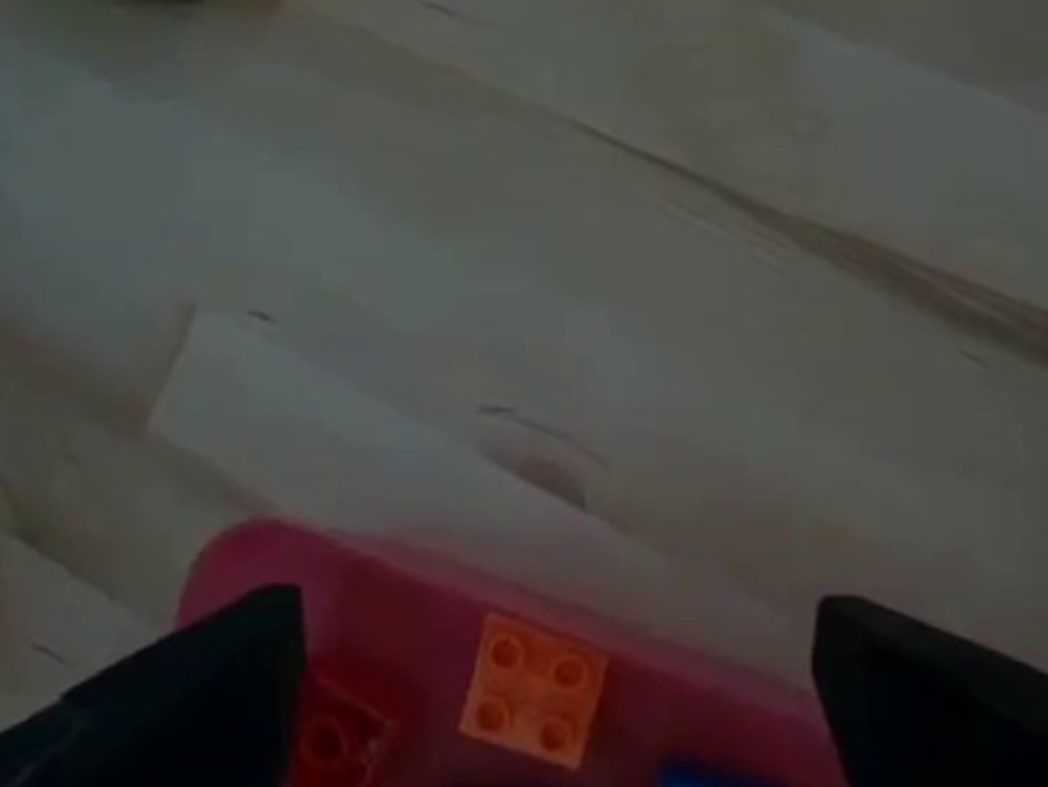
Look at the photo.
Find the true width of the small orange block at pixel (541, 671).
3.1 cm.
How far off is the small orange block at pixel (541, 671) from whoever took this picture?
A) 35.8 cm B) 56.2 cm C) 22.8 cm
C)
